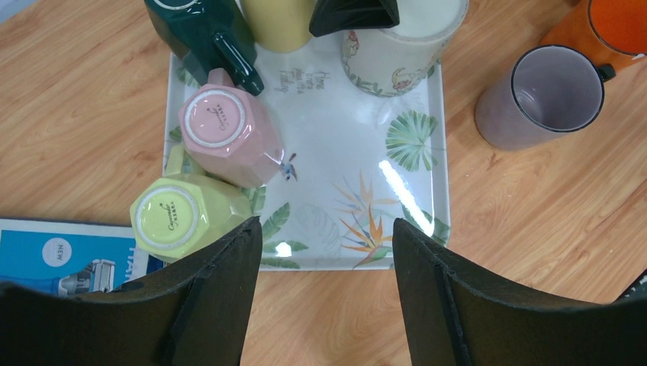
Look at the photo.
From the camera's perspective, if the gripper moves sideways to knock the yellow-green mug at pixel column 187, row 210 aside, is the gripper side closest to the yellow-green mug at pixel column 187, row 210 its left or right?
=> left
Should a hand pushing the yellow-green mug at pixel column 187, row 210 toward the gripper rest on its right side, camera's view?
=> no
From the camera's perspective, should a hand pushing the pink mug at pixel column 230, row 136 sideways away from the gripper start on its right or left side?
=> right
